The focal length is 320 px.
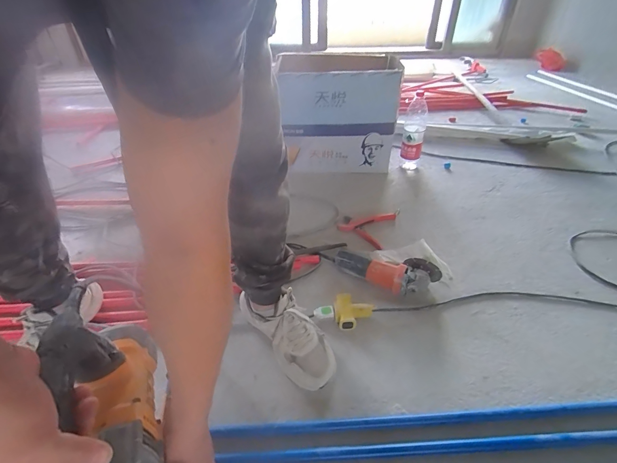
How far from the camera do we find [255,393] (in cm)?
66.2

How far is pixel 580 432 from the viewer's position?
56.4cm

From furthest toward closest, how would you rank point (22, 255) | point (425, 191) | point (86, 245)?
1. point (425, 191)
2. point (86, 245)
3. point (22, 255)

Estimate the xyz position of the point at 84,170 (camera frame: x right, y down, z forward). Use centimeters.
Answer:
(-94.5, -25.5, 134.5)

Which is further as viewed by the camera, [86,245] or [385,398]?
[86,245]

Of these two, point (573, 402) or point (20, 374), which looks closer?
point (20, 374)

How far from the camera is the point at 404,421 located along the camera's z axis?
0.596m

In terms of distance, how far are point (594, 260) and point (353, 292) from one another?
74.3cm

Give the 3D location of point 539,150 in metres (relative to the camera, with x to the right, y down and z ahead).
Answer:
(1.210, -0.425, 1.673)

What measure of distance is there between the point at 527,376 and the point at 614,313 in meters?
0.334

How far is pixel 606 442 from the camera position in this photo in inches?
22.03

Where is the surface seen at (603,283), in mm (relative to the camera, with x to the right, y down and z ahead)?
(806, 142, 871)

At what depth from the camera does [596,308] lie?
2.633ft

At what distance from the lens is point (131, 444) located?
313 mm

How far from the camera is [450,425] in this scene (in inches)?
22.97

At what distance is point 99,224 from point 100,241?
2.58 inches

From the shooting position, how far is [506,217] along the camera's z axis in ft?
3.772

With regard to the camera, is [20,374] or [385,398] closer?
[20,374]

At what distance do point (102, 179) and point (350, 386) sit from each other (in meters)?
1.297

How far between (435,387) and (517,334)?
0.266 metres

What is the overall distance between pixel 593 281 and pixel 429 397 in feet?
2.008

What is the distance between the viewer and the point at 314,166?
1382mm

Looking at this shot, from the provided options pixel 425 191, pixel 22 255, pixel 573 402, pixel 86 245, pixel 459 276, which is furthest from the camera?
pixel 425 191
